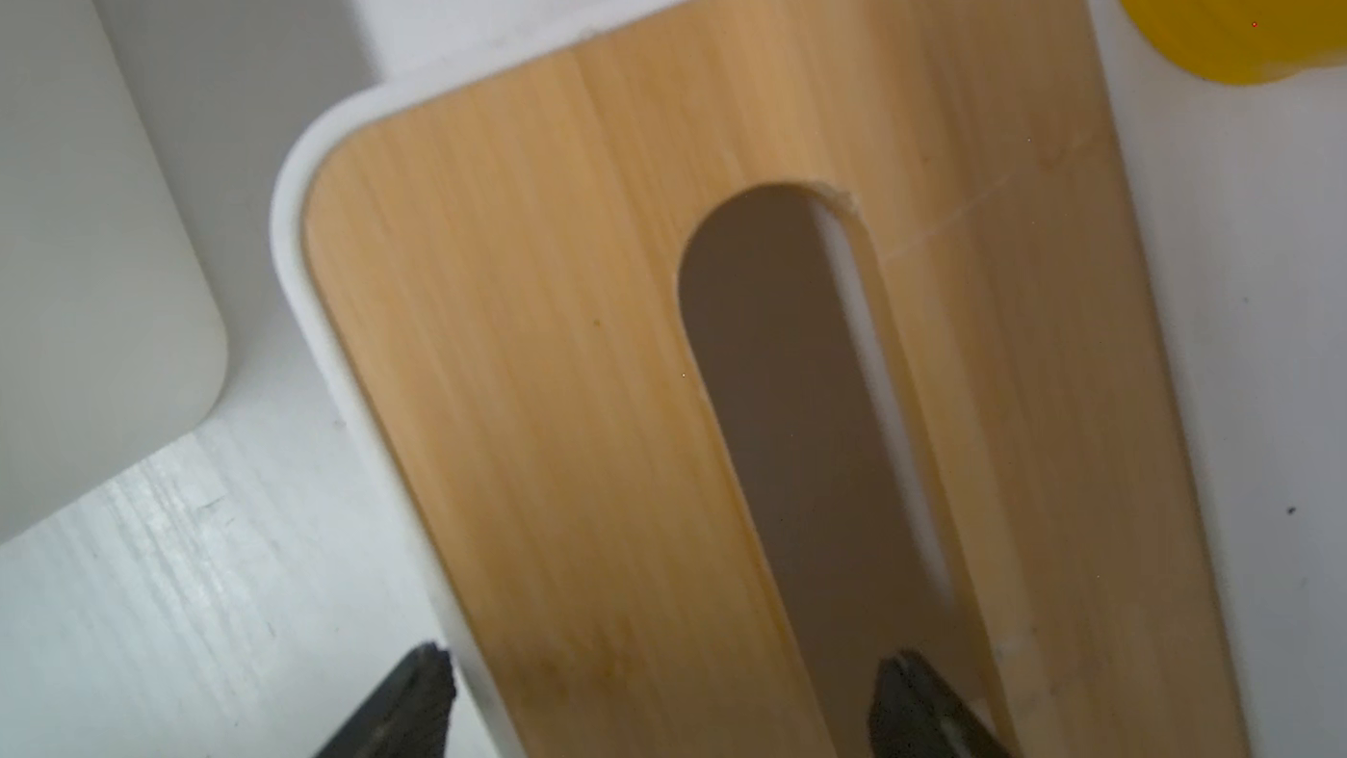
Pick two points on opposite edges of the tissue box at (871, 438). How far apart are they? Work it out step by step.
Real size ≈ 11.7 cm
Edges: (426, 541), (1168, 370)
Size in pixels = √((1168 − 426)² + (541 − 370)²) = 761 px
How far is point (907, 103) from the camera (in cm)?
9.2
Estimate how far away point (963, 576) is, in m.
0.103
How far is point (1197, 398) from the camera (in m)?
0.176
